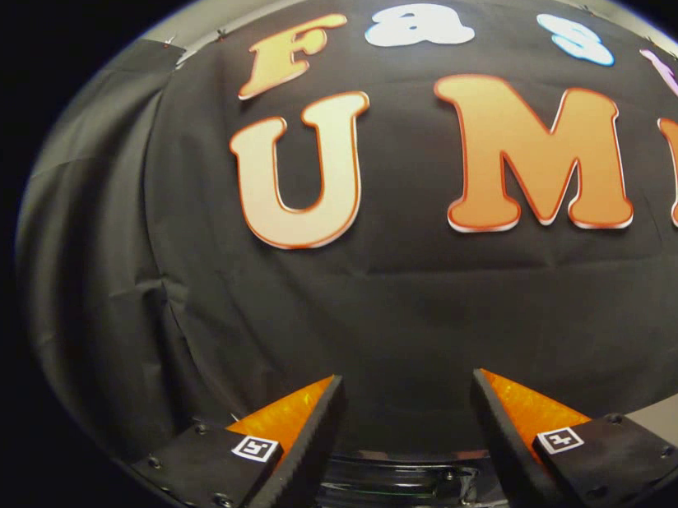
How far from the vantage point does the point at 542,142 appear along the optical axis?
303 millimetres

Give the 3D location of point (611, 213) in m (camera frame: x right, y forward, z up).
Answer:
(0.440, 0.271, 0.094)

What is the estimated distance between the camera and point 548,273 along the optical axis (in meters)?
0.335

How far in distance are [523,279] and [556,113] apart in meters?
0.341

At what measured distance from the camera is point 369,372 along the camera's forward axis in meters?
0.475

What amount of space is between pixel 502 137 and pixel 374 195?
9.33 inches

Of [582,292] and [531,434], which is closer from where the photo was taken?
[531,434]

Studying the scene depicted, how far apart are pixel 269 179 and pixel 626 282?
0.725 m

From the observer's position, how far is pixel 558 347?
0.329m

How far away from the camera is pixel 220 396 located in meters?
0.641

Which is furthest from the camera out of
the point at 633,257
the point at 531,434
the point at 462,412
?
the point at 462,412

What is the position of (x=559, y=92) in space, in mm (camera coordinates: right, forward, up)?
(344, 261, 343)

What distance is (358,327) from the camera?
48.0cm

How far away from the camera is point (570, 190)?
299mm

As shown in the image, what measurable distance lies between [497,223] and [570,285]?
0.596ft

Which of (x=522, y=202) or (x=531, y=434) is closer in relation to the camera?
(x=531, y=434)

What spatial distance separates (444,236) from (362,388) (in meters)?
0.377

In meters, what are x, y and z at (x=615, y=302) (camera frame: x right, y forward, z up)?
(0.479, 0.280, -0.093)

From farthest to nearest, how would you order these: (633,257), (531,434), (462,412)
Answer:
(462,412), (633,257), (531,434)

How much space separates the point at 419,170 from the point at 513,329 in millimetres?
343

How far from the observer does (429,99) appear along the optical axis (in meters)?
0.366

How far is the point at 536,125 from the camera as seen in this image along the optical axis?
300 mm
